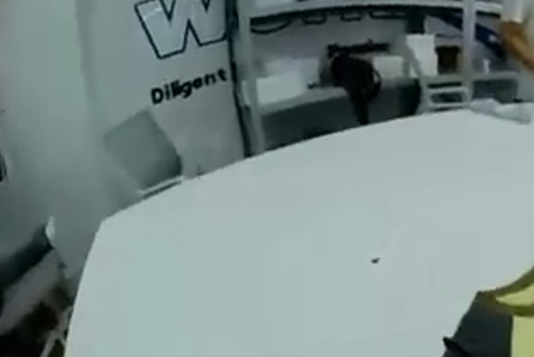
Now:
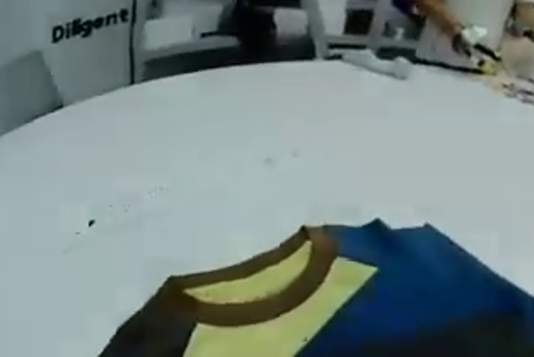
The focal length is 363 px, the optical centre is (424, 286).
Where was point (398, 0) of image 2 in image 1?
[479, 35]
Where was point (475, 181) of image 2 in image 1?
out of view
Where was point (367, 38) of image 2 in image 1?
[460, 75]
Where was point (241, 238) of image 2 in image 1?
[505, 265]
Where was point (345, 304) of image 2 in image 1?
out of view
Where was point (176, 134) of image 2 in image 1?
[391, 190]
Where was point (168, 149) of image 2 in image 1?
[396, 203]
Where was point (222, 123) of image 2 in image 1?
[424, 180]
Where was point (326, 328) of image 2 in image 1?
out of view
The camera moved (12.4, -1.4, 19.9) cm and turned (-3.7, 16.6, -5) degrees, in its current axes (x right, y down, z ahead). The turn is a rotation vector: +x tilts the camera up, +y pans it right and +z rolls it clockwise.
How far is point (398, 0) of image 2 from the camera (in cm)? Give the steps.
In image 1: (479, 35)
Lens distortion: too large to triangulate
Depth by eye ≈ 236.2 cm
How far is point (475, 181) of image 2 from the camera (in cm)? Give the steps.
In image 1: out of view, so can't triangulate
Depth by eye ≈ 45.4 cm
